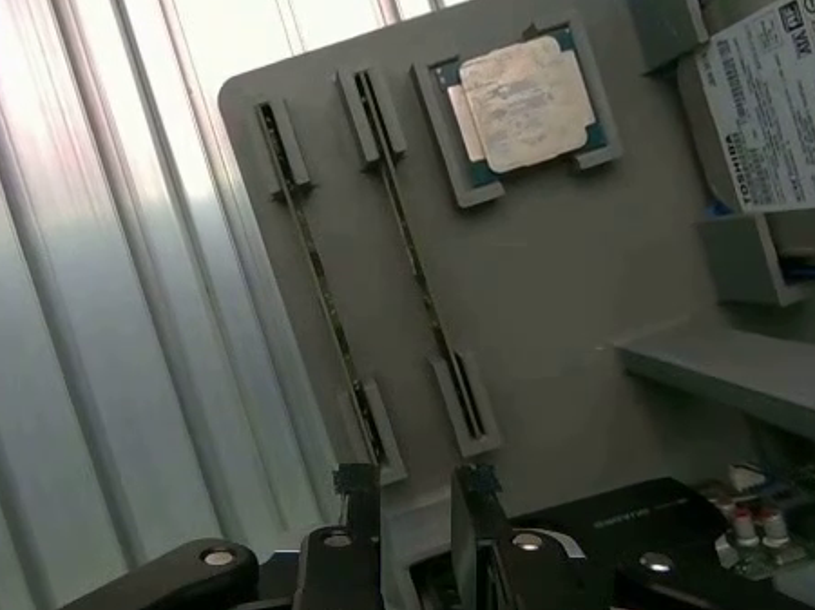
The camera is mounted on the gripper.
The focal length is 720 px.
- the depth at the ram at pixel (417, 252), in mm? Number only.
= 260
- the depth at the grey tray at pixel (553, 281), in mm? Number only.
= 273
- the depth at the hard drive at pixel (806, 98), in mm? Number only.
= 203
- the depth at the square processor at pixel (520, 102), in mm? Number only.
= 259
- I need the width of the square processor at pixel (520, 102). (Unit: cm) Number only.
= 4.4
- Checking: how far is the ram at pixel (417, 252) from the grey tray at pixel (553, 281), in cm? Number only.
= 5.6
